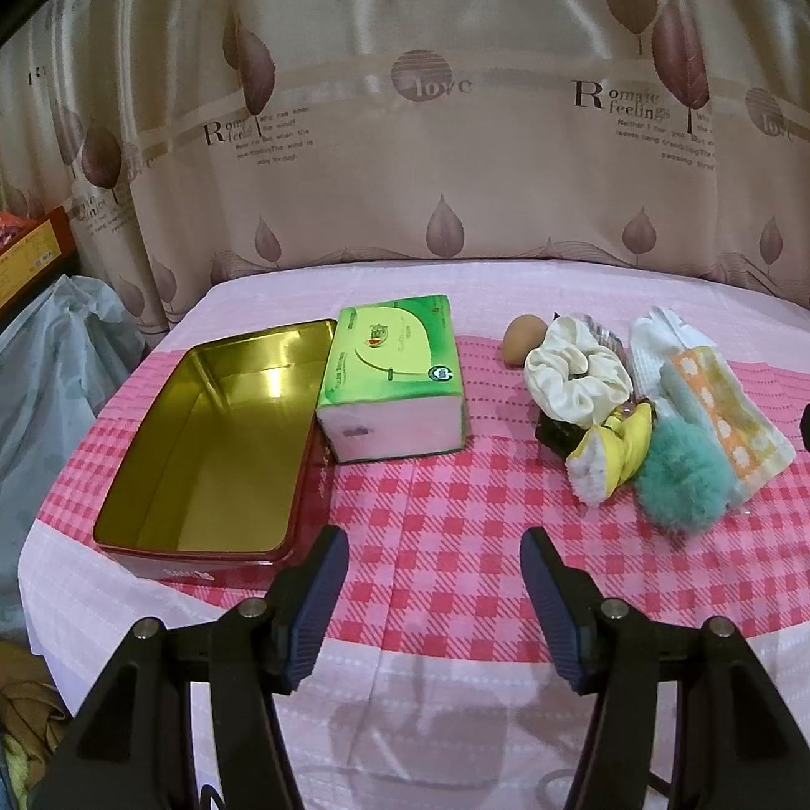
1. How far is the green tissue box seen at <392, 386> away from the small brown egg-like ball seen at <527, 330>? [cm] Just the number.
15.3
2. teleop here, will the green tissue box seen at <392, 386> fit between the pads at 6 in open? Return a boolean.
true
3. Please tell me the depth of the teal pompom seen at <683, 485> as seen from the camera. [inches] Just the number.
7.3
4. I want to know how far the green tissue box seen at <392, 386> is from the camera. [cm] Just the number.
24.1
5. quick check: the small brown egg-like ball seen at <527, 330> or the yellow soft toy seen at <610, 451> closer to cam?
yellow soft toy
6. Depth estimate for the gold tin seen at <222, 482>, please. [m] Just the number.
0.282
